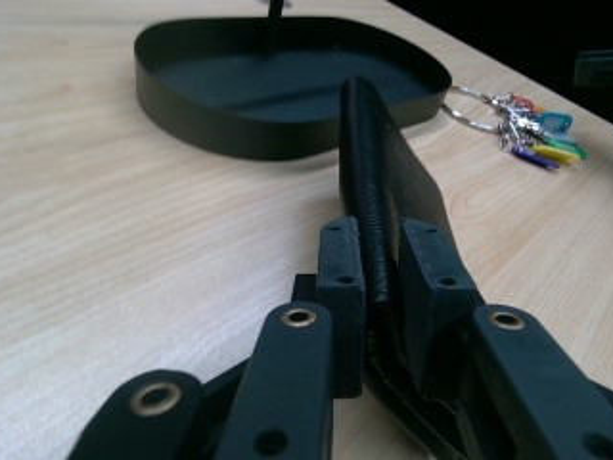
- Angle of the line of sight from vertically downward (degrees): 48 degrees
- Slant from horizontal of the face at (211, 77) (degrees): 1 degree
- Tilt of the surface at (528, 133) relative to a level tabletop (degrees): 4 degrees
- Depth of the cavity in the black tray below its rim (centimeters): 2.8 centimetres
